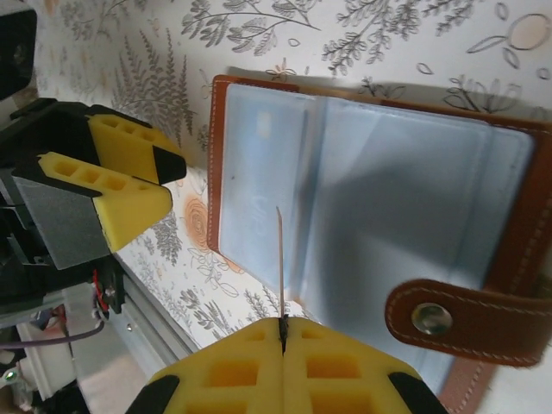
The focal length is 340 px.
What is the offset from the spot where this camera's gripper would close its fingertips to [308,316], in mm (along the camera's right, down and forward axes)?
(14, 21, 79)

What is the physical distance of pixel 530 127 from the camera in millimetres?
88

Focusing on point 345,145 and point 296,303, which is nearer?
point 345,145

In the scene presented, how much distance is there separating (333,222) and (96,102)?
0.323 meters

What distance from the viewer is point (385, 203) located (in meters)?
0.118

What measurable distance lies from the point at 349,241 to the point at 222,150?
0.088 m

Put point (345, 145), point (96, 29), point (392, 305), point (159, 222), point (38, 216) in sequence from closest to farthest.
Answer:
point (392, 305), point (345, 145), point (38, 216), point (159, 222), point (96, 29)

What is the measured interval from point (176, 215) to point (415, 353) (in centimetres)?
19.6

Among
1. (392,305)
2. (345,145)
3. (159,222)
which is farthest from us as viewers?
(159,222)

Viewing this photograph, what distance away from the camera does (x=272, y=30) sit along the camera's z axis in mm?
154

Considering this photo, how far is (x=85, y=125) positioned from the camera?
20.0 centimetres

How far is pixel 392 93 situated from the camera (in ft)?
0.389

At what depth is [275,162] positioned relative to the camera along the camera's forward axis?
15.2 centimetres

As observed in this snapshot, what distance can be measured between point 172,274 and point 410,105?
241 millimetres

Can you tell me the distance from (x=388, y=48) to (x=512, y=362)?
0.103m

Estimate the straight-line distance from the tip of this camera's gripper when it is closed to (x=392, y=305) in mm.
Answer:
31

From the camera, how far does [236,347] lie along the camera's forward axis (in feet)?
0.239

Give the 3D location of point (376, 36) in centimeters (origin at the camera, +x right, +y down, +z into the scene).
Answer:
(3.5, -6.0, 11.8)

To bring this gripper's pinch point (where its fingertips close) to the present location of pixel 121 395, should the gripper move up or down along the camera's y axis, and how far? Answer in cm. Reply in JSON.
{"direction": "down", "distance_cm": 26.0}

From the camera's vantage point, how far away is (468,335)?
0.288 ft

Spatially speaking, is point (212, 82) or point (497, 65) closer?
point (497, 65)

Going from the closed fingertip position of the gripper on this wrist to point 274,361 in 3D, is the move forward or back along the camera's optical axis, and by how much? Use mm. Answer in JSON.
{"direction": "back", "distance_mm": 26}

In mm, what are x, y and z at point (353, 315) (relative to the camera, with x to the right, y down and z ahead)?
(31, 45, 138)

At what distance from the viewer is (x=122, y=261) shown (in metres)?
0.389

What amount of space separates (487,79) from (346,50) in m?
0.052

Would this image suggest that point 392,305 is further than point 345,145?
No

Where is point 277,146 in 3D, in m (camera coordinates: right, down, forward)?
(-0.001, -0.027, 0.149)
